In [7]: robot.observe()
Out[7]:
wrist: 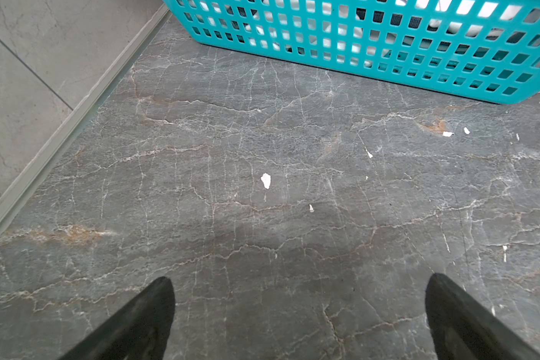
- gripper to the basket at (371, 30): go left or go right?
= right
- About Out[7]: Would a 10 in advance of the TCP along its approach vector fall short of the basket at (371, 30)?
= no
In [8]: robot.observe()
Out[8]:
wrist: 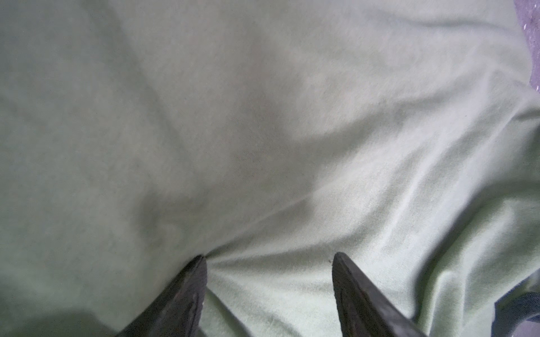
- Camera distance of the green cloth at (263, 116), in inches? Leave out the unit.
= 3.9
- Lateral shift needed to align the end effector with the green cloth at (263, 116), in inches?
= left 0.1
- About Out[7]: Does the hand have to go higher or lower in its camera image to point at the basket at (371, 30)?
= up
